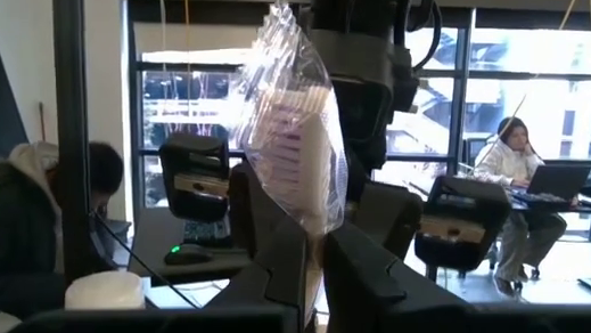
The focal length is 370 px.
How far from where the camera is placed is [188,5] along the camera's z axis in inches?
133.80

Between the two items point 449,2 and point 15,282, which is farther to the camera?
point 449,2

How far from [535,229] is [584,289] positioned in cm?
76.0

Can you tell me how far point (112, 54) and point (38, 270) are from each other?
8.592 feet

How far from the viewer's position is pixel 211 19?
11.270 ft

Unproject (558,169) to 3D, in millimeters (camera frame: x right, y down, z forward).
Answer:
(1694, 17, 2429)

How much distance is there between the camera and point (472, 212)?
18.5 centimetres

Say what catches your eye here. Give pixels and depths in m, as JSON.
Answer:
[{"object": "wrapped toothbrush", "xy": [293, 128], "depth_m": 0.084}]

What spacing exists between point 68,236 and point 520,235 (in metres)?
2.940

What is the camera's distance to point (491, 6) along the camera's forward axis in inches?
135.20

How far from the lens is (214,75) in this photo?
352.1 cm

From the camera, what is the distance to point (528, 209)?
2.248m

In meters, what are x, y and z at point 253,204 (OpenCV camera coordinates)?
(-0.021, 0.019, 0.183)

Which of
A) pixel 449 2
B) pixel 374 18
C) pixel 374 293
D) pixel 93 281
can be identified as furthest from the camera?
pixel 449 2

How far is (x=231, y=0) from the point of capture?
11.038 feet

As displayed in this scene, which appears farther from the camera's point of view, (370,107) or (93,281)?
(93,281)

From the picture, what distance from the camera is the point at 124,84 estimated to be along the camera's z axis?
10.873 feet

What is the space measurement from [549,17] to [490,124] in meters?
1.111
